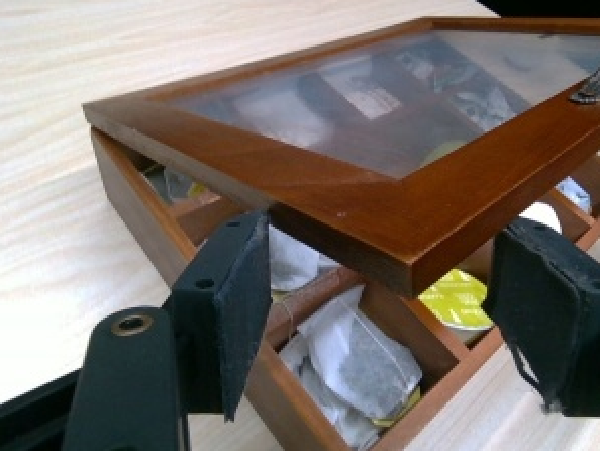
1. If I'm looking through this camera, how far away is the spot at <376, 37>?
about 30.5cm
2. Distance from camera: which is greater, the spot at <146, 227> or the spot at <271, 61>?
the spot at <271, 61>
3. How far off is the spot at <518, 63> from the spot at <146, 227>?
about 19.9cm
4. How far apart, point to point, are the spot at <376, 37> and the spot at <271, 61>?
about 8.8cm
5. How far from the camera would you say the spot at <518, 63> is?
about 21.2cm
6. Could you check which is nearer to the camera, the spot at <493, 144> or the spot at <190, 237>?
the spot at <493, 144>
7. The spot at <136, 87> is how far from the camera?
about 31.8cm
